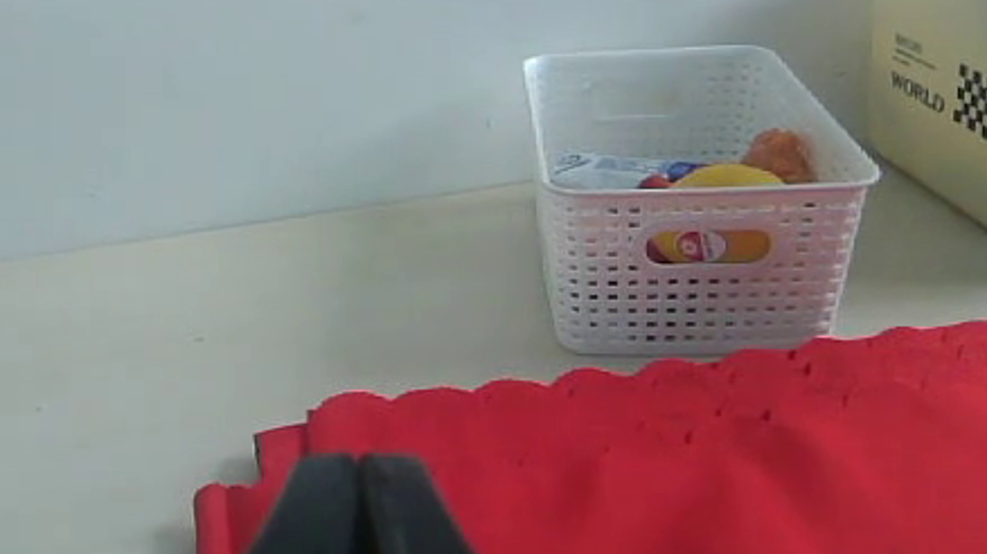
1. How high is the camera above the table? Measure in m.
0.294m
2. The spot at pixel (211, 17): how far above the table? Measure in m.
0.136m
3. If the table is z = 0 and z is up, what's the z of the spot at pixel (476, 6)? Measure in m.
0.122m
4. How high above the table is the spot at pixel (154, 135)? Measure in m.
0.069m
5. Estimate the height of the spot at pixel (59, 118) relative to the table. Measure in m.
0.087m
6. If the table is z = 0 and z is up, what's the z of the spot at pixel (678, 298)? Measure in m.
0.033m
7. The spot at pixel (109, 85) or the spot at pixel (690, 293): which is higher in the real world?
the spot at pixel (109, 85)
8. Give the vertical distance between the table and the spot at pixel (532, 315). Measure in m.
0.000m
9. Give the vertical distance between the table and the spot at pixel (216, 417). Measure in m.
0.000m
